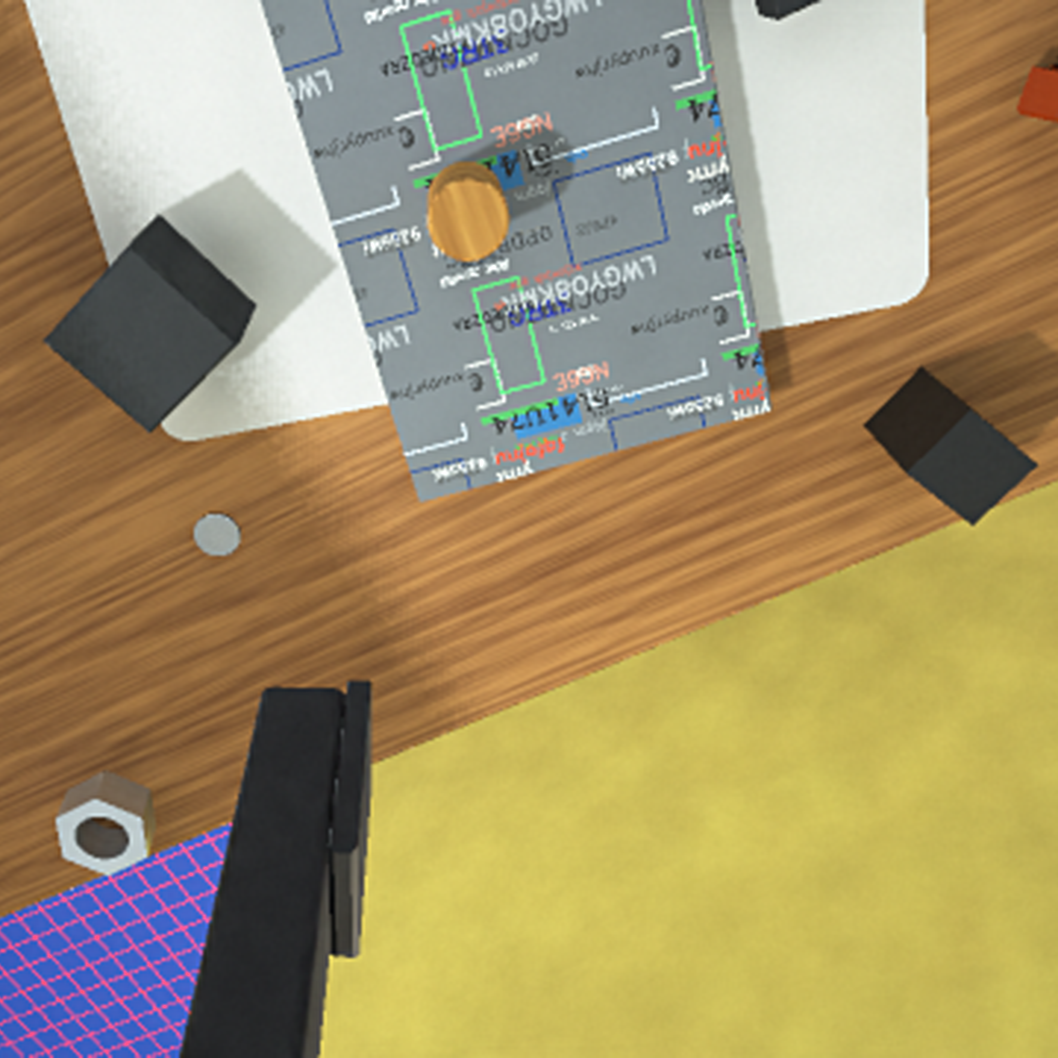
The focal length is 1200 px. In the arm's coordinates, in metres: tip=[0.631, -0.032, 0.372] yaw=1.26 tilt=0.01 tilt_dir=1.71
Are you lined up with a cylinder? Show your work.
Cylinder: at (465, 213)
Going straight down, the gripper lands at: (520, 167)
Gap right in the picture ≈ -0.019 m
Gap up in the picture ≈ -0.009 m
Picture right, in the arm's axes = (cos(yaw), sin(yaw)) = (cos(1.26), sin(1.26)) = (0.306, 0.952)
Picture up, in the arm's axes = (-sin(yaw), cos(yaw)) = (-0.952, 0.306)
Move = gap right × picture right + gap up × picture up = -0.019 × (0.306, 0.952) + (-0.009) × (-0.952, 0.306) = (0.003, -0.021) m
Goal = tip + move = (0.631, -0.032) + (0.003, -0.021) = (0.634, -0.053) m
Length of the move = √(0.003² + (-0.021)²) = 0.021 m
Lined up (within 0.02 m)? 0.021 ≥ 0.02, so no
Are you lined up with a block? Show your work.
Block: at (154, 324)
Going straight down, the gripper lands at: (520, 167)
Gap right in the picture ≈ -0.123 m
Gap up in the picture ≈ -0.047 m
Picture right, in the arm's axes = (cos(yaw), sin(yaw)) = (cos(1.26), sin(1.26)) = (0.306, 0.952)
Picture up, in the arm's axes = (-sin(yaw), cos(yaw)) = (-0.952, 0.306)
Move = gap right × picture right + gap up × picture up = -0.123 × (0.306, 0.952) + (-0.047) × (-0.952, 0.306) = (0.007, -0.131) m
Goal = tip + move = (0.631, -0.032) + (0.007, -0.131) = (0.638, -0.163) m
Length of the move = √(0.007² + (-0.131)²) = 0.131 m
Lined up (within 0.02 m)? 0.131 ≥ 0.02, so no
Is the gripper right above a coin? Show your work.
Coin: at (218, 533)
Going straight down, the gripper lands at: (520, 167)
Gap right in the picture ≈ -0.114 m
Gap up in the picture ≈ -0.148 m
Picture right, in the arm's axes = (cos(yaw), sin(yaw)) = (cos(1.26), sin(1.26)) = (0.306, 0.952)
Picture up, in the arm's axes = (-sin(yaw), cos(yaw)) = (-0.952, 0.306)
Move = gap right × picture right + gap up × picture up = -0.114 × (0.306, 0.952) + (-0.148) × (-0.952, 0.306) = (0.106, -0.154) m
Goal = tip + move = (0.631, -0.032) + (0.106, -0.154) = (0.737, -0.186) m
Length of the move = √(0.106² + (-0.154)²) = 0.187 m
Lined up (within 0.02 m)? 0.187 ≥ 0.02, so no
